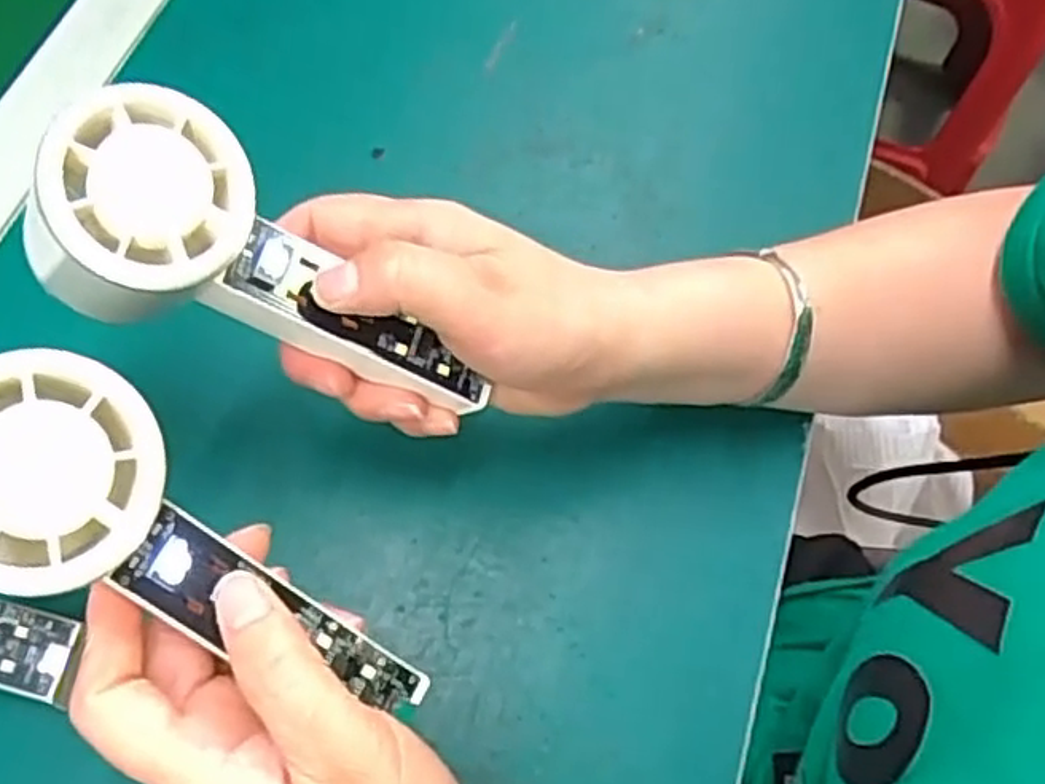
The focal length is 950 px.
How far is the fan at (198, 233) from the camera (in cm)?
29.0
